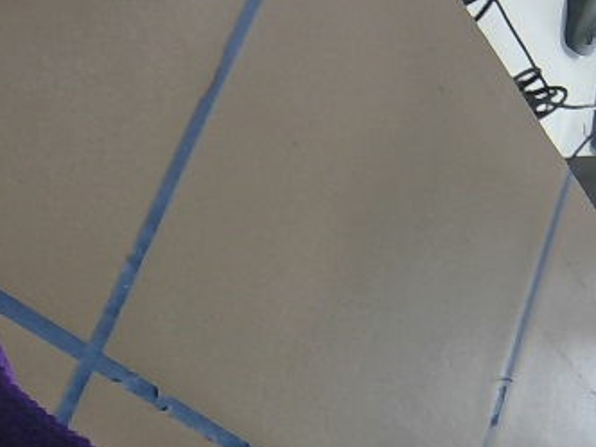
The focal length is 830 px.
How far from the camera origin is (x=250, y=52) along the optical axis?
511mm

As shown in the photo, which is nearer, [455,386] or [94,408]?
[94,408]

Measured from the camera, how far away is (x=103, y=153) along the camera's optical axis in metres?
0.428

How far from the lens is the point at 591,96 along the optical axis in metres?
1.107

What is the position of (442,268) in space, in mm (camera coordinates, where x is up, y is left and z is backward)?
(-36, -113, -664)

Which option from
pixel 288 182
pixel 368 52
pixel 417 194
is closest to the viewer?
pixel 288 182

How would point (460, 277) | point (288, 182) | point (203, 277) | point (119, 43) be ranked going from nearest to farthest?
point (119, 43), point (203, 277), point (288, 182), point (460, 277)

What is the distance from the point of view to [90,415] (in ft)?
1.365

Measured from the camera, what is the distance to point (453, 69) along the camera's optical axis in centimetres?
67.8

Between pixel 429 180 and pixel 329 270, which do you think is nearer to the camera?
pixel 329 270

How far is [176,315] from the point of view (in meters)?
0.461

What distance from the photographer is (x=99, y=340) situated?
1.385 feet

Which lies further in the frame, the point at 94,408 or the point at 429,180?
the point at 429,180

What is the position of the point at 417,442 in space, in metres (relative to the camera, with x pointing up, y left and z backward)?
(-0.168, -0.092, -0.635)

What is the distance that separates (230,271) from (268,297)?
3.6 cm

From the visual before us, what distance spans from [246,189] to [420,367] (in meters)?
0.225

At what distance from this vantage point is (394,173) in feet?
2.023

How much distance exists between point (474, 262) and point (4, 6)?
1.445 ft

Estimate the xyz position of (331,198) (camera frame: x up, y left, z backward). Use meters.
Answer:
(0.017, -0.022, -0.564)

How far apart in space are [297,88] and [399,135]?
0.113m

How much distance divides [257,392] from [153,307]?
3.85 inches

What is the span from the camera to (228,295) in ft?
1.612

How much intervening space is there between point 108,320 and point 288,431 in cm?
15.9
